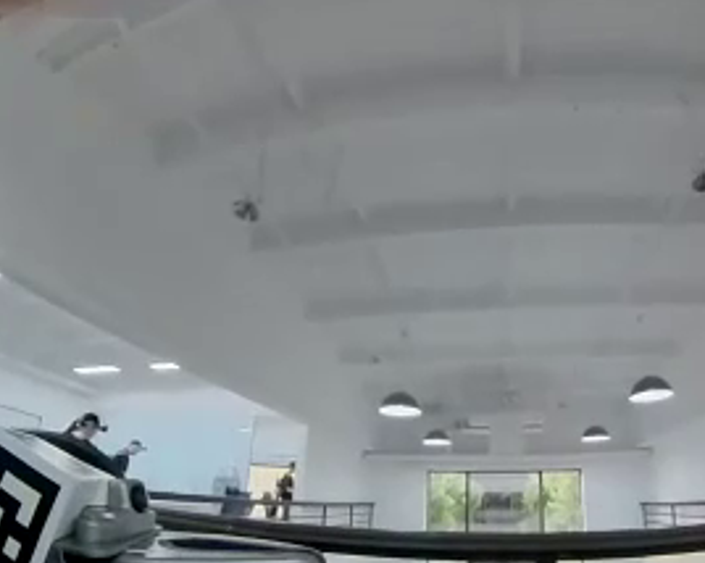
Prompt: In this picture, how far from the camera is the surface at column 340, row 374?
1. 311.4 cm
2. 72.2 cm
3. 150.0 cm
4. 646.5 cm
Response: 4.

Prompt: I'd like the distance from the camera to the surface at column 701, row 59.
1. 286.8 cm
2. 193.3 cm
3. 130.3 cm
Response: 2.

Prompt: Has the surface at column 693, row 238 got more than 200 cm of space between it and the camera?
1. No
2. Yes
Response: 2.

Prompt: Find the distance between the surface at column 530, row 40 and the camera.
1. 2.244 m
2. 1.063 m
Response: 1.

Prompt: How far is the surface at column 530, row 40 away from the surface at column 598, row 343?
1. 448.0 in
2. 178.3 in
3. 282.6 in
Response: 2.

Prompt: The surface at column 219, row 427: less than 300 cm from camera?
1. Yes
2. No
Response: 2.

